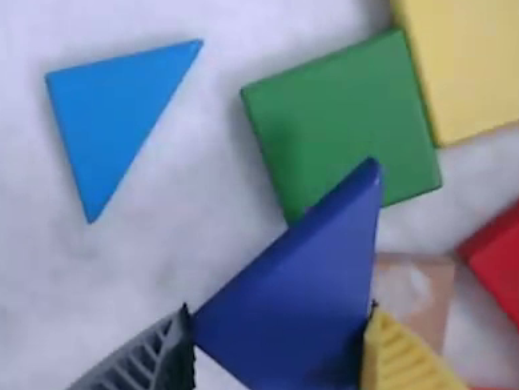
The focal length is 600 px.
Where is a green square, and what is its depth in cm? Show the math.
Location: (342, 108)
Edge pixels: (266, 162), (423, 106)
Apparent size = sqrt((423 - 266)^2 + (162 - 106)^2) = 167 px
True size: about 3.5 cm
Depth = focal length * true size / apparent size = 600 * 3.5 / 167 = 12.6 cm
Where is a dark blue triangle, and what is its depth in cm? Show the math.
Location: (284, 326)
Edge pixels: (216, 294), (366, 313)
Apparent size = sqrt((366 - 216)^2 + (313 - 294)^2) = 151 px
True size: about 2.9 cm
Depth = focal length * true size / apparent size = 600 * 2.9 / 151 = 11.5 cm
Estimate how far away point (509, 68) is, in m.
0.124
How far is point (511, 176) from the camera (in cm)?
13.8
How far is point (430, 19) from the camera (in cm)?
12.1
